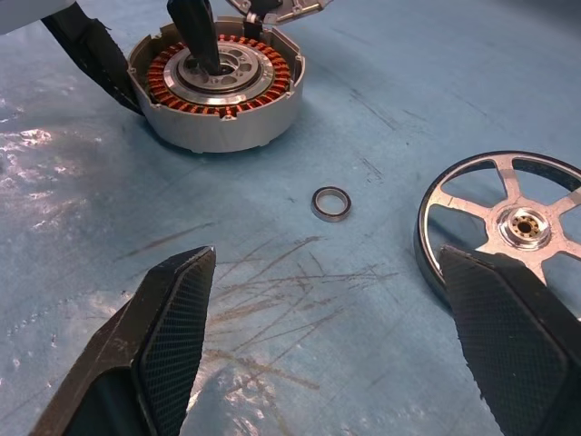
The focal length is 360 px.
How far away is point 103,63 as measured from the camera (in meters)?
0.180

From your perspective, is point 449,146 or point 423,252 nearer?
point 423,252

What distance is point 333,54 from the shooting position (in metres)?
0.273

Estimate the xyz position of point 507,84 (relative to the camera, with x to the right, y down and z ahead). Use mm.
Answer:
(168, -101, 268)

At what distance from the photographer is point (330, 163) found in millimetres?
203

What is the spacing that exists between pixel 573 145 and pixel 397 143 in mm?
122

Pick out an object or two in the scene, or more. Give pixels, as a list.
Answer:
- small dark ring [330, 203]

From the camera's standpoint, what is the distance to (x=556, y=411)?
61mm

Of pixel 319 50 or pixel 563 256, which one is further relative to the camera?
pixel 319 50

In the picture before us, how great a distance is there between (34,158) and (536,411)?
0.225 metres

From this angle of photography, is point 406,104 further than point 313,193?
Yes

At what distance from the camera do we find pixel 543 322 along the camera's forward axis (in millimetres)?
64

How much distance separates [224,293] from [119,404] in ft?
0.304

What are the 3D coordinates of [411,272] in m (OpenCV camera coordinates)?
(0.059, 0.025, 0.167)

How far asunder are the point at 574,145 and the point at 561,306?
0.738 ft

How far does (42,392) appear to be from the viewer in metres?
0.127

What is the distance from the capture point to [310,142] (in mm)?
213

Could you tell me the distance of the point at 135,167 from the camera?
190 millimetres
